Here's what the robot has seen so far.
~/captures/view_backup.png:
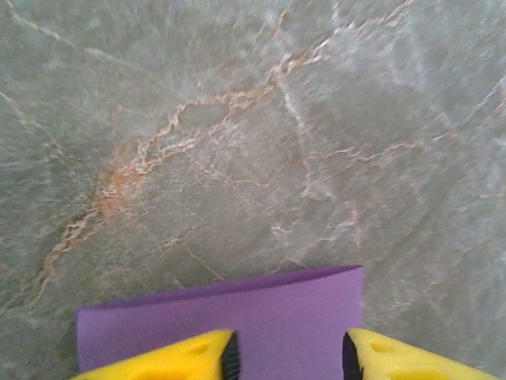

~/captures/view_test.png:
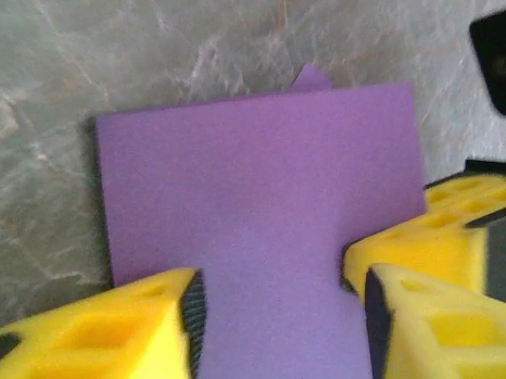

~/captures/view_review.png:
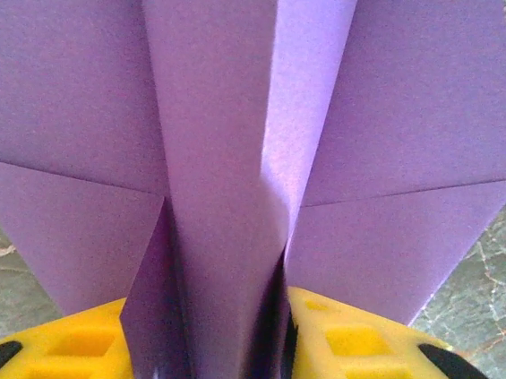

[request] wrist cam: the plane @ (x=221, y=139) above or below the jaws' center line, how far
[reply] The plane @ (x=221, y=139) is 1.9 inches up.
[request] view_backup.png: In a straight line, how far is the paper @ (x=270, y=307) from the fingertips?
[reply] 1.3 inches, roughly.
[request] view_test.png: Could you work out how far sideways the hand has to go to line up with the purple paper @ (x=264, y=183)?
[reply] About 0.2 inches left, I think.
